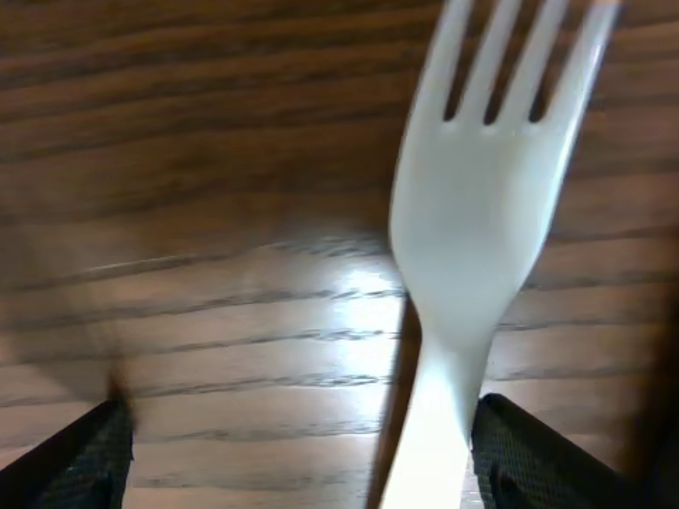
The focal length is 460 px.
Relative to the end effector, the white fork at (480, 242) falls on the right.
